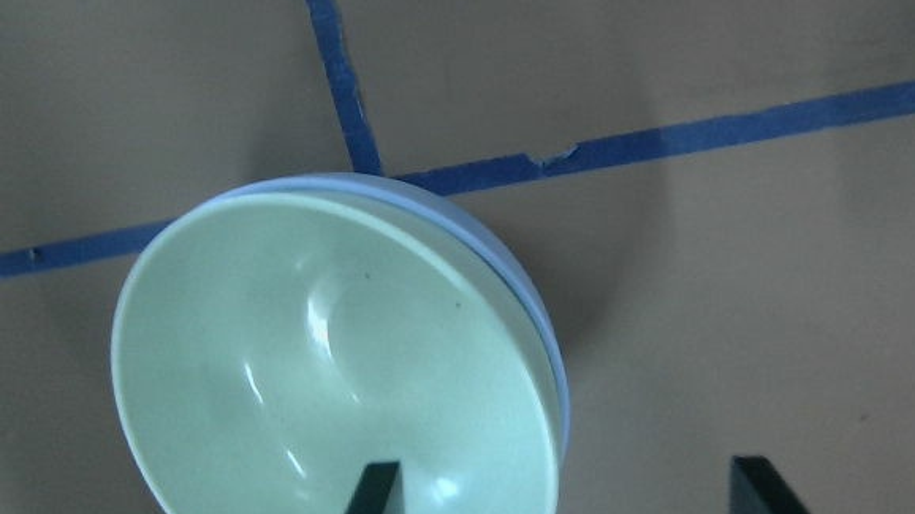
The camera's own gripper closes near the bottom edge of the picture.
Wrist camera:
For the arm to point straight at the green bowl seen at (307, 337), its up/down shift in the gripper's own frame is 0.006 m up.
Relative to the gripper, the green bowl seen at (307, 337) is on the left.
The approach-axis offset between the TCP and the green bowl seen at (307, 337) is 0.106 m.
